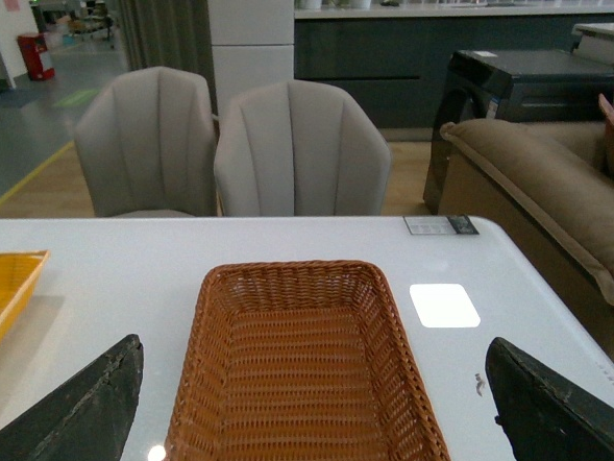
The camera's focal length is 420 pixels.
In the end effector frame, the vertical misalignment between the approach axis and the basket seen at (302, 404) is 30 cm down.
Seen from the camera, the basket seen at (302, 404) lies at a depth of 46 cm.
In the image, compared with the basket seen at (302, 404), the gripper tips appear higher.
